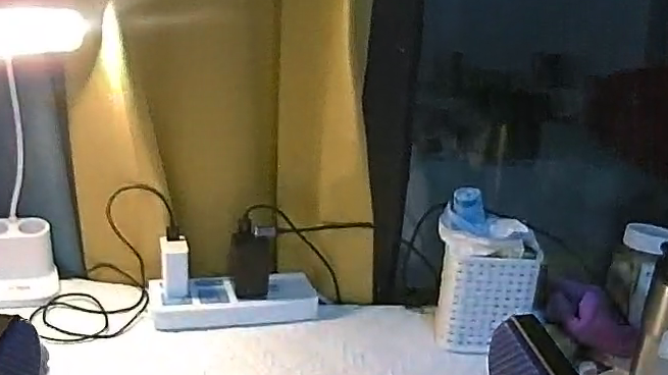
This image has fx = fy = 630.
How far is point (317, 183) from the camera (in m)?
0.684
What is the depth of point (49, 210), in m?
0.725
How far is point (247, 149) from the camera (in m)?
0.696
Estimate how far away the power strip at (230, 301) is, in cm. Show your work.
Actual size ≈ 18.6 cm
Edges: (150, 306), (318, 296)
Size in pixels = sqrt((318 - 150)^2 + (306 - 296)^2) = 168 px
Distance from the camera = focal length * actual size / size in pixels = 630 * 18.6 / 168 = 69.8 cm
